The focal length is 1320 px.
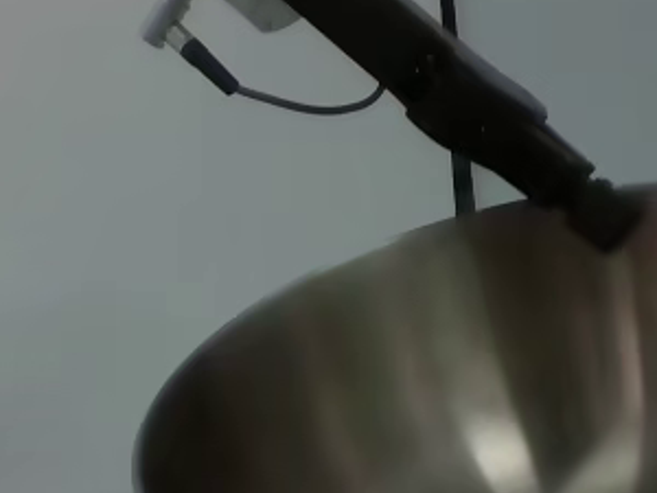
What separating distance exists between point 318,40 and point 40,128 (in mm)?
198

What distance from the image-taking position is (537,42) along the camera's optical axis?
2.848 ft

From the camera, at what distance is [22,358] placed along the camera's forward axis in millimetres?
826

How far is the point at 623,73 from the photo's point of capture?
796 mm

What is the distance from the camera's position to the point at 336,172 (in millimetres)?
915

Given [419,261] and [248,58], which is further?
[248,58]

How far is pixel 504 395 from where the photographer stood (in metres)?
0.441

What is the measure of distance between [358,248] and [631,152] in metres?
0.213

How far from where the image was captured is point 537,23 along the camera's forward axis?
0.865 meters

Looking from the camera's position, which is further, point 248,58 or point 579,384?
point 248,58

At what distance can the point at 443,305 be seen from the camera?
447 mm

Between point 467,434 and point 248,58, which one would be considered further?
point 248,58

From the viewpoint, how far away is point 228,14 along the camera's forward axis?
86.6cm

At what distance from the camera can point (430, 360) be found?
1.461ft

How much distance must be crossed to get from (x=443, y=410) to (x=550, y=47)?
1.524 ft

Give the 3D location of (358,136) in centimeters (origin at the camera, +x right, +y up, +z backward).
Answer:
(2.1, 7.6, -92.1)

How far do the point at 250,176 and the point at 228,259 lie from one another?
0.188 ft

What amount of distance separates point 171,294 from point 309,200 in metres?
0.117

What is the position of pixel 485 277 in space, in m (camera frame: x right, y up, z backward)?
(0.053, -0.010, -0.445)

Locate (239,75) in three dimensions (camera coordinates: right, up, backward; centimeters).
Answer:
(-5.8, 11.1, -87.5)

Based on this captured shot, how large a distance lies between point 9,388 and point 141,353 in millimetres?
86
